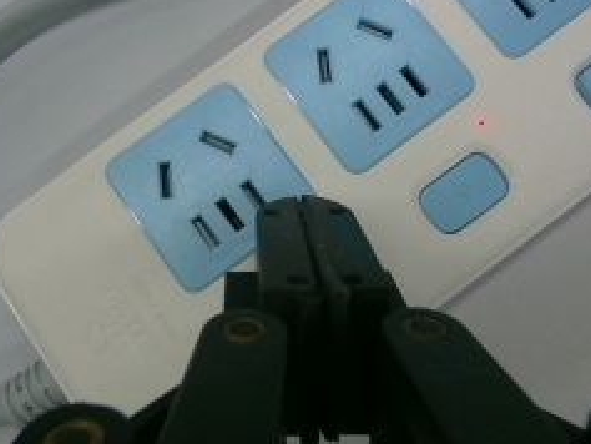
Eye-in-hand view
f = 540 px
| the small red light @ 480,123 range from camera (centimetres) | 11.7 |
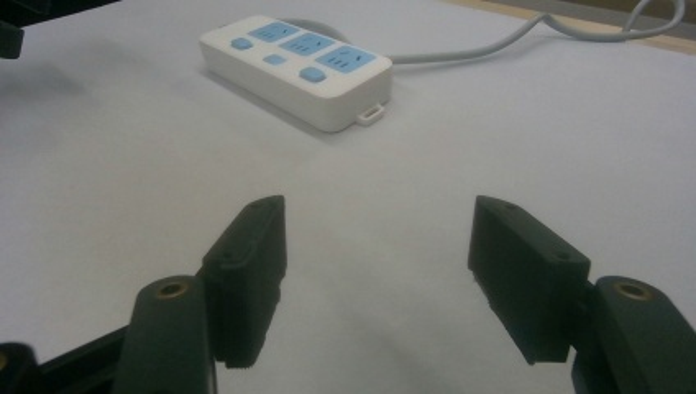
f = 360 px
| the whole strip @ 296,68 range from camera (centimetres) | 25.5 |
